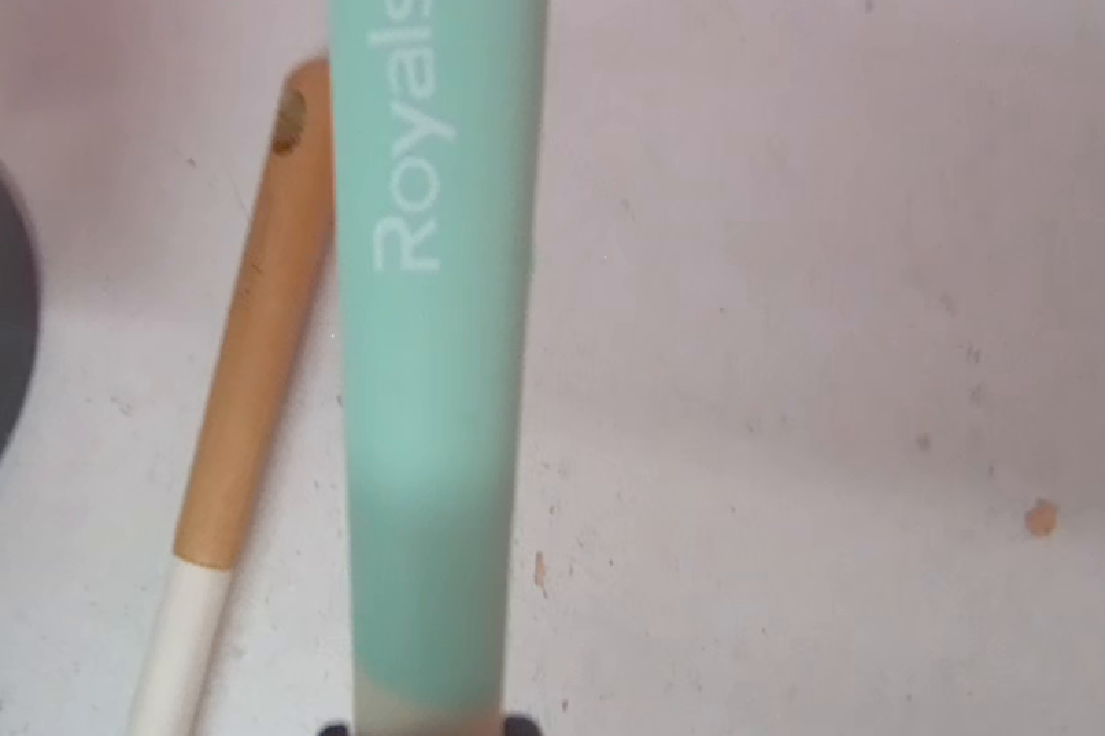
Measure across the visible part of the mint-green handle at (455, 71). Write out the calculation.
Physical span ~ 1.6 cm
Edges: (333, 71), (542, 71)
Apparent span = 542 - 333 = 209 px
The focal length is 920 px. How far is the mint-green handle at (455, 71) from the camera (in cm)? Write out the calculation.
Distance = focal length * physical span / apparent span = 920 * 1.6 / 209 = 7.0 cm
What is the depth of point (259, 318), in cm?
23.7
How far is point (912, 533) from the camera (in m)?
0.215
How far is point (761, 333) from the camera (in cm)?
23.3
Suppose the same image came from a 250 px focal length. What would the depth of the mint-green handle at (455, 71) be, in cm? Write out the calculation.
Distance = focal length * physical span / apparent span = 250 * 1.6 / 209 = 1.9 cm
